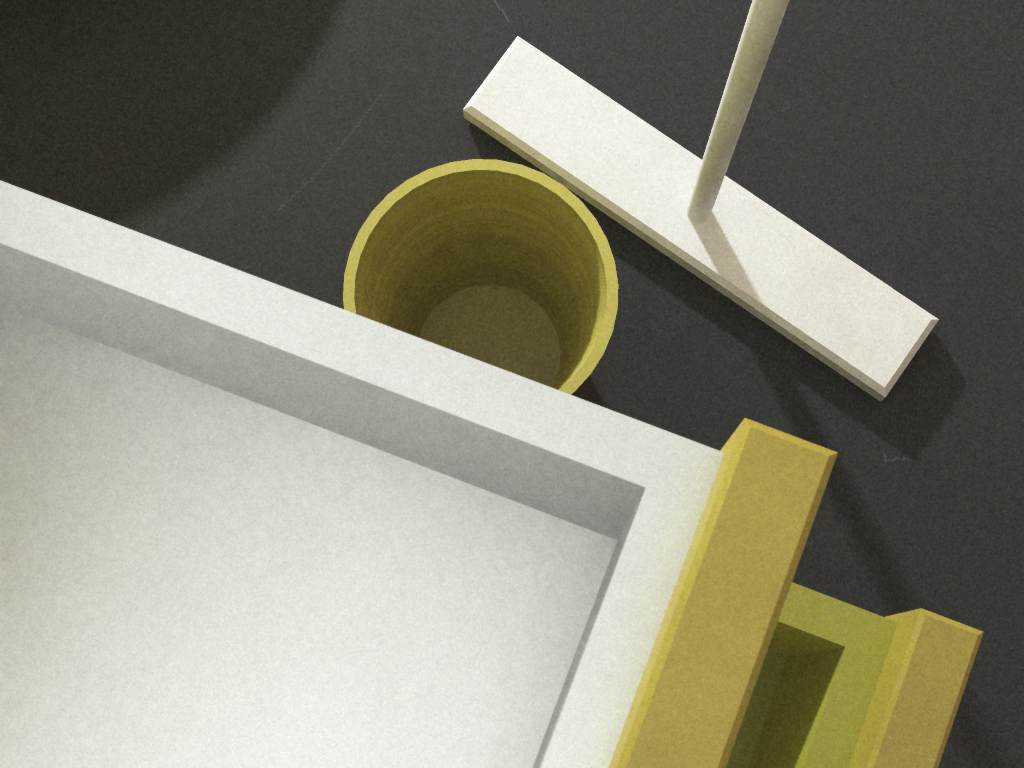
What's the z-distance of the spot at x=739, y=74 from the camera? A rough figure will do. 0.44 meters
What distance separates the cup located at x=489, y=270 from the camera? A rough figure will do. 0.56 meters
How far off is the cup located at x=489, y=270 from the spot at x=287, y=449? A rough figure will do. 0.25 meters
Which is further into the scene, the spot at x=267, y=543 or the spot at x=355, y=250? the spot at x=355, y=250
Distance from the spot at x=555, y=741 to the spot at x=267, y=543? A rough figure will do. 0.10 meters
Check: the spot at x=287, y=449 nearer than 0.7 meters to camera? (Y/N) Y
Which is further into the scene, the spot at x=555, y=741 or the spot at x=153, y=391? the spot at x=153, y=391
